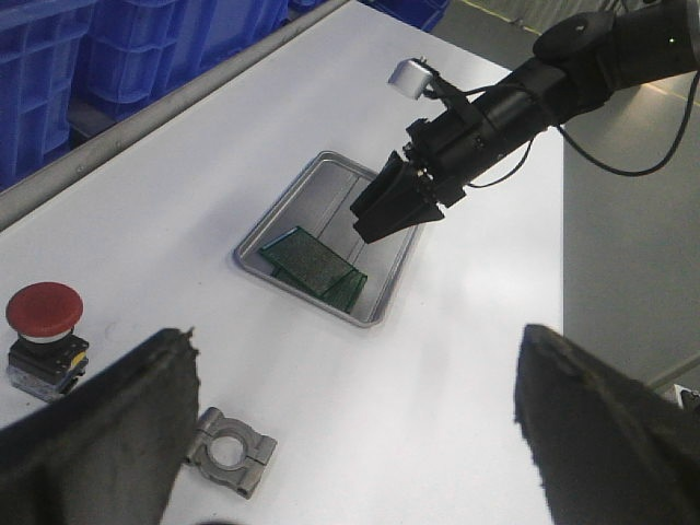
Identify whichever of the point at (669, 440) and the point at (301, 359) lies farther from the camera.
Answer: Between the point at (669, 440) and the point at (301, 359), the greater distance from the camera belongs to the point at (301, 359).
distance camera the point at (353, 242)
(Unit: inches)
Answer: From the lens, the point at (353, 242) is about 21.2 in away.
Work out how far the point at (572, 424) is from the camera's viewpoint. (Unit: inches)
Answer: The point at (572, 424) has a depth from the camera of 3.5 in.
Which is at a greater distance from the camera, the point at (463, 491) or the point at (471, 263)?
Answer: For the point at (463, 491) versus the point at (471, 263), the deeper object is the point at (471, 263).
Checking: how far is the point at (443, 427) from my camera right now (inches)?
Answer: The distance between the camera and the point at (443, 427) comes out to 16.4 in.
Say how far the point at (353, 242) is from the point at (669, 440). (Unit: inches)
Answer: From the point at (353, 242) to the point at (669, 440) it is 18.6 in.
